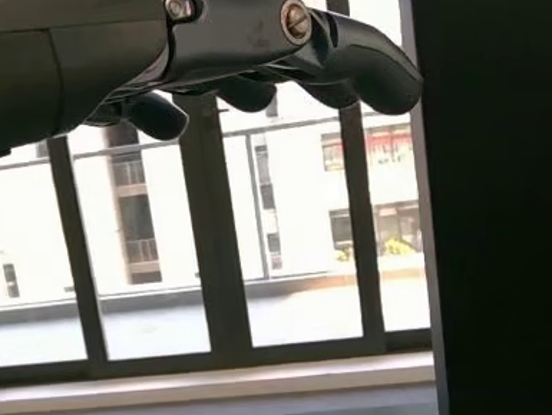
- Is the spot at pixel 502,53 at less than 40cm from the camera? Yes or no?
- yes
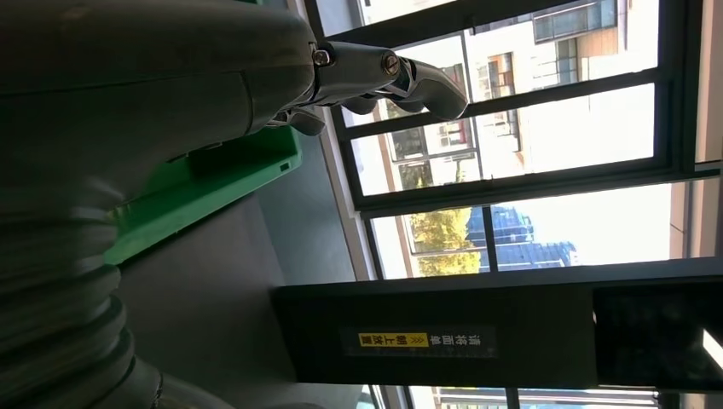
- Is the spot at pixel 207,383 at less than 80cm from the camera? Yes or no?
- yes
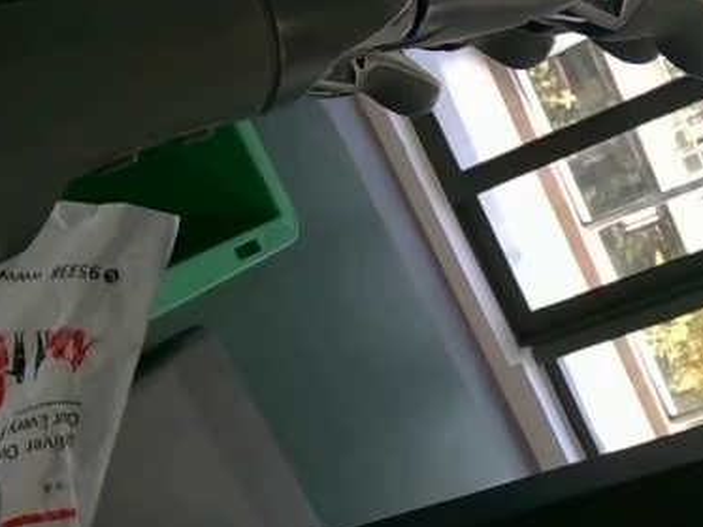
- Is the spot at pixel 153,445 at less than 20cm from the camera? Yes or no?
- no
